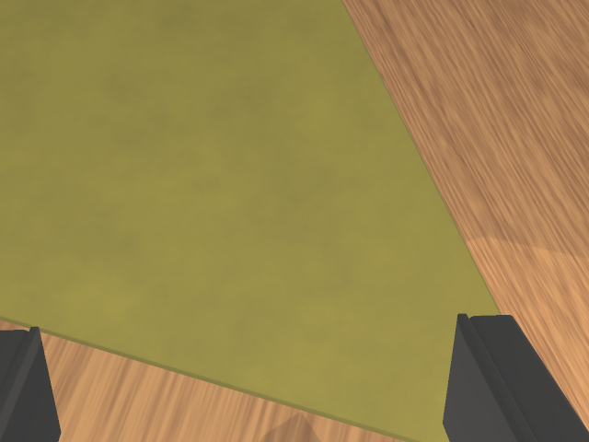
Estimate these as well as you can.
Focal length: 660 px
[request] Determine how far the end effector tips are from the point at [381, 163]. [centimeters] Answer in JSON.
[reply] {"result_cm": 41}
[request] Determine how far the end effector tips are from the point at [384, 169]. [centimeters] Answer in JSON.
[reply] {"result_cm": 41}
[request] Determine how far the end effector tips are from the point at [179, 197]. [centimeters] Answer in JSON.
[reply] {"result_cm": 40}
